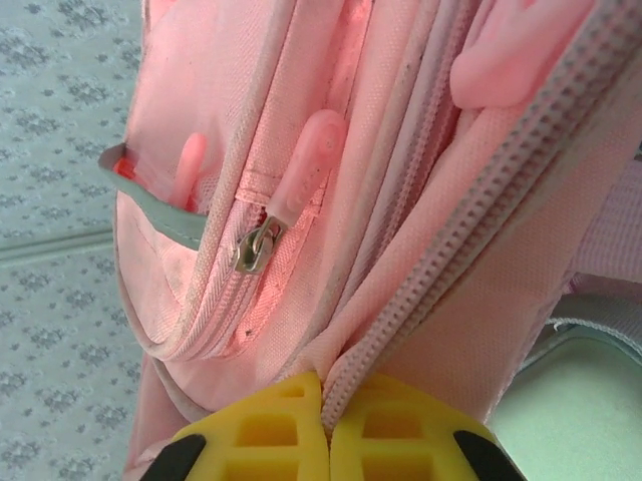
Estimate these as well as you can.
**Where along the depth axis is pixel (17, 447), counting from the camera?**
around 61.5 centimetres

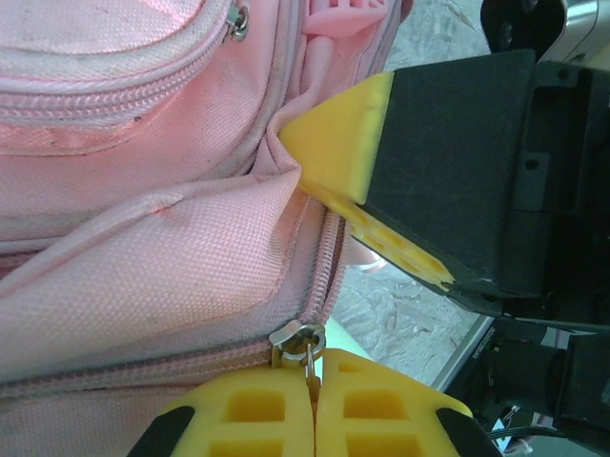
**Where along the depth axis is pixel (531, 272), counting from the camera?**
around 8.1 centimetres

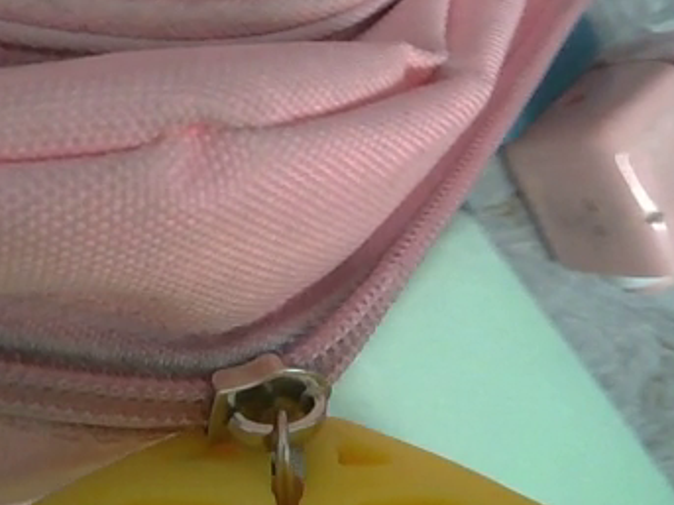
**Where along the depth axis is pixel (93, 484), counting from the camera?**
around 7.4 centimetres

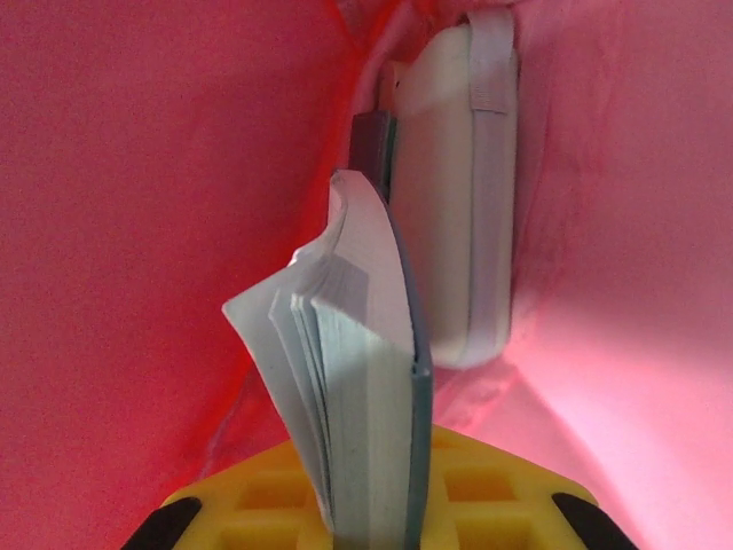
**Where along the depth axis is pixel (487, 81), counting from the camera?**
around 12.5 centimetres

